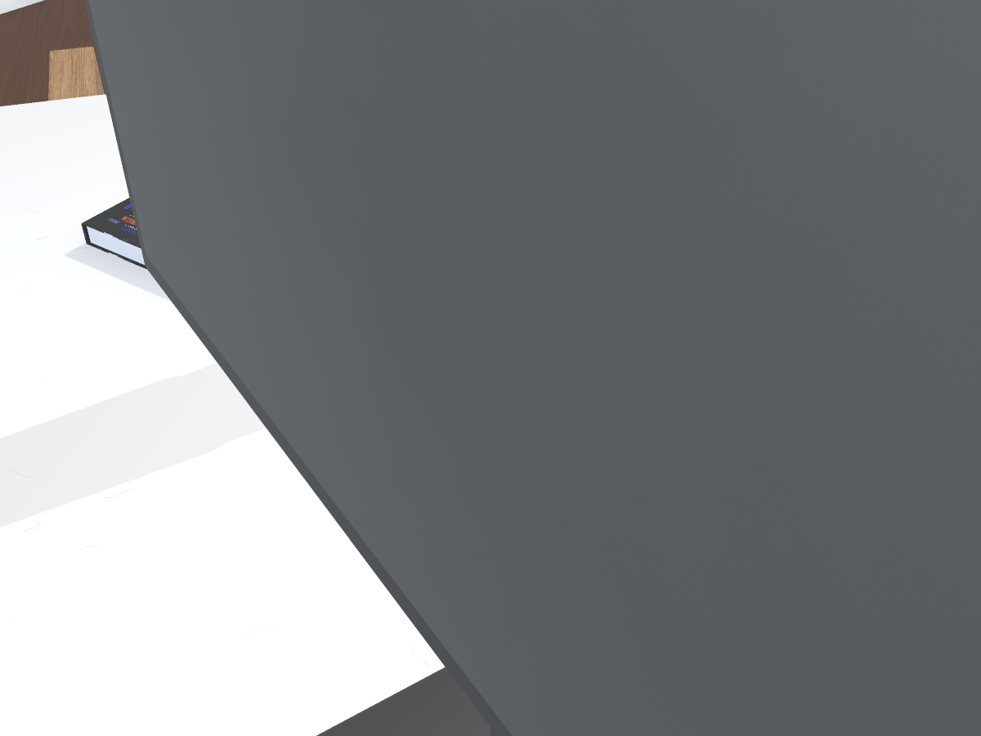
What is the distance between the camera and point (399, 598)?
345mm

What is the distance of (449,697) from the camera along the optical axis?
44.8 centimetres

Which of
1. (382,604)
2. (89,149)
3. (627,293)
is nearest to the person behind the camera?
(627,293)

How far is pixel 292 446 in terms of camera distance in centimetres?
39.1

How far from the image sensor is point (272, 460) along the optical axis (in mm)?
576

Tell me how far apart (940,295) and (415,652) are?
38.7 centimetres

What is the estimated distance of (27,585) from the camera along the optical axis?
50.7 centimetres

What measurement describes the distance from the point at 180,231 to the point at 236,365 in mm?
57

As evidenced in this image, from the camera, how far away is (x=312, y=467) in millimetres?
378

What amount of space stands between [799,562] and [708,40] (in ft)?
0.255

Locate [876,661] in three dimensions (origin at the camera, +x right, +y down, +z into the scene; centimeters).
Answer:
(5.6, 4.3, 15.7)

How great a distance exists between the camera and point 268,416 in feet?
1.337

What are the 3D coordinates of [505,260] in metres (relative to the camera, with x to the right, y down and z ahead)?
(0.003, -0.021, 0.210)

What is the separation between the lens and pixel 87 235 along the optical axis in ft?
2.444

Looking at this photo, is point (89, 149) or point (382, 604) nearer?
point (382, 604)

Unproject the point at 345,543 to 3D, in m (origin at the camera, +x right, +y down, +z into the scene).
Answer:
(-0.071, 0.086, 0.529)

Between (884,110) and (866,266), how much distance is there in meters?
0.020

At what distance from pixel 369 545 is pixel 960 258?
0.258m

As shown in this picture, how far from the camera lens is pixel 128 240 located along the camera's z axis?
721 millimetres

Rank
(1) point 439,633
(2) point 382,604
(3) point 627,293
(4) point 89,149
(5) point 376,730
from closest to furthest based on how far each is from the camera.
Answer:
(3) point 627,293
(1) point 439,633
(5) point 376,730
(2) point 382,604
(4) point 89,149

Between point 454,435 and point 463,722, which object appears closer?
point 454,435

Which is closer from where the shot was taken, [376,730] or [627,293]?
[627,293]
